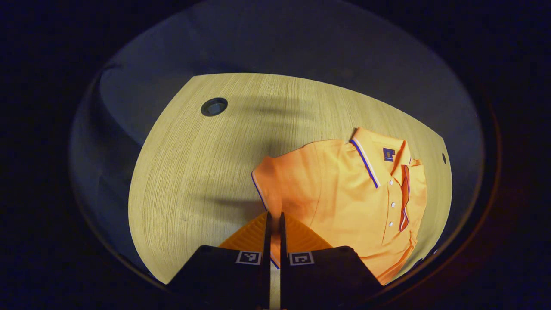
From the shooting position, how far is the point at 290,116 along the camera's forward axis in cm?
24.3

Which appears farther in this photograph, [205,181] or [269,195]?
[205,181]

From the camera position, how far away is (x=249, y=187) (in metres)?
0.18

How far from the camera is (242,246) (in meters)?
0.08

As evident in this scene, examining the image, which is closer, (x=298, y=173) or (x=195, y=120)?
(x=298, y=173)

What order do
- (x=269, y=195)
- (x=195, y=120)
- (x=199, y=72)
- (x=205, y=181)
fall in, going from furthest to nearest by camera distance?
(x=199, y=72), (x=195, y=120), (x=205, y=181), (x=269, y=195)

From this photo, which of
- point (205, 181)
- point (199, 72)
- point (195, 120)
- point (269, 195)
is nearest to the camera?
point (269, 195)

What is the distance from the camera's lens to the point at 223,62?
259mm

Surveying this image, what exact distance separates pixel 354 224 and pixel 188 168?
0.905 feet

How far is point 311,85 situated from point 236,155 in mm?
265

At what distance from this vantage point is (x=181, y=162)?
0.19 m

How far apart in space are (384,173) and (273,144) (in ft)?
0.71

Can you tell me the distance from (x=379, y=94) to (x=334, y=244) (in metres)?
0.43

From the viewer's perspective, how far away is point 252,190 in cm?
18.3

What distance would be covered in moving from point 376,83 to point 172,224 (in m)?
0.55

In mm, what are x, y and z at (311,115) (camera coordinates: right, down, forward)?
(68, -91, 246)

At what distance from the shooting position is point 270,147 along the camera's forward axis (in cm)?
21.3

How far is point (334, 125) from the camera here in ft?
0.78

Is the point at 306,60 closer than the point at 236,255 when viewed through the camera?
No

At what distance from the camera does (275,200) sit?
0.15m

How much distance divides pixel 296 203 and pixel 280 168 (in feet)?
0.20

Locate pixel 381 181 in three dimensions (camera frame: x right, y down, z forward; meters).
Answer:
(0.188, 0.049, 0.189)

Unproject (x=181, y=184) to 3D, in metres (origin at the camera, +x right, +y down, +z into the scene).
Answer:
(-0.147, 0.047, 0.176)
